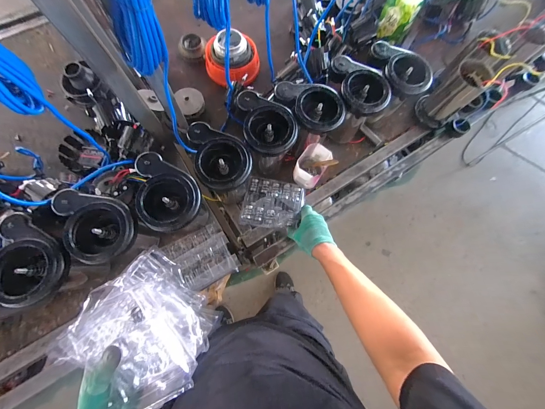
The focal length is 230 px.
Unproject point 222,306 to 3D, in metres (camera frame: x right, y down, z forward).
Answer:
(-0.267, 0.548, 1.232)

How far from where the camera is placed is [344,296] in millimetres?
433

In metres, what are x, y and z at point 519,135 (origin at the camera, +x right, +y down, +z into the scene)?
(1.691, -0.474, 1.570)

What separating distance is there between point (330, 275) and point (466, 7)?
3.392 feet

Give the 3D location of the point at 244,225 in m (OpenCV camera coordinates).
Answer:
(-0.076, 0.057, 0.622)

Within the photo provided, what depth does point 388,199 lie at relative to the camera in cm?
149.6

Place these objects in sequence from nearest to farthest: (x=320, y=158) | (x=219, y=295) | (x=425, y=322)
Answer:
1. (x=320, y=158)
2. (x=219, y=295)
3. (x=425, y=322)

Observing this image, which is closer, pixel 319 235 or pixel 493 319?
pixel 319 235

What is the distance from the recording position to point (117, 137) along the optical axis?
60.1 cm

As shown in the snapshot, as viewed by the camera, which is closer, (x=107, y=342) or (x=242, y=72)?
(x=107, y=342)

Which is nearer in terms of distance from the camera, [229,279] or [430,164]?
[229,279]

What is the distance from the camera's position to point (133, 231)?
442 mm

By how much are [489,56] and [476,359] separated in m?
1.521

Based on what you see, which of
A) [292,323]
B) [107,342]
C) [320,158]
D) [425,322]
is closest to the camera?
[107,342]

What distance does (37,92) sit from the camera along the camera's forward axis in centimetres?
32.9

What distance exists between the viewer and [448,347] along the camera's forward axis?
1324 millimetres

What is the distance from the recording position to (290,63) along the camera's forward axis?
2.180 feet

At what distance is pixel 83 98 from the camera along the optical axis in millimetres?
616

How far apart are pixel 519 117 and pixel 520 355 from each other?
1489 millimetres

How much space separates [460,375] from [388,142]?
1459 mm

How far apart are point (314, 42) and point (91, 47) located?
54.2cm

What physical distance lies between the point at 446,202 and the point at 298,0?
4.736 feet

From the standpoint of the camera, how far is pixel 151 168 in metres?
0.461
